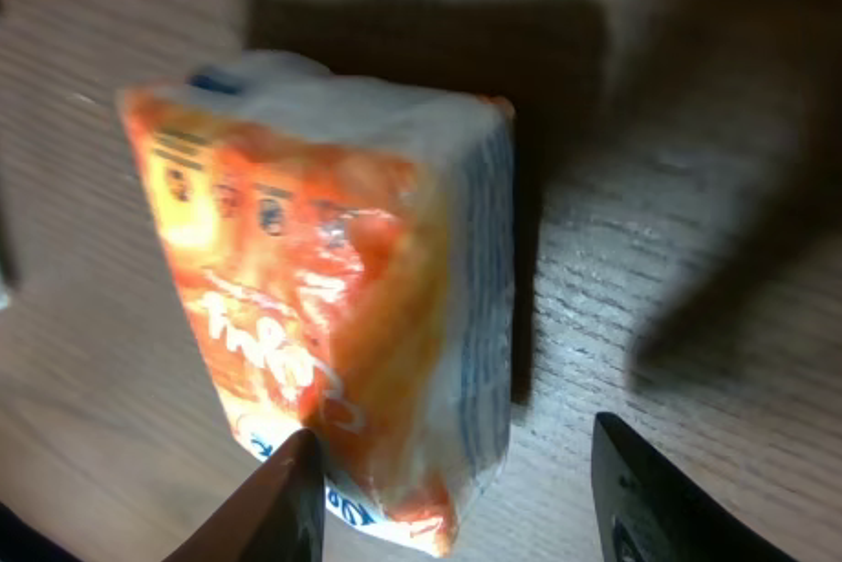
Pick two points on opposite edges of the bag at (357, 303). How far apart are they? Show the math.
Physical size ≈ 4.9 cm
Edges: (183, 303), (509, 303)
Size in pixels = 509 − 183 = 326 px
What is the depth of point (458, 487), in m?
0.096
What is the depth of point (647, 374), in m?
0.097
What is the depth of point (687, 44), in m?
0.069
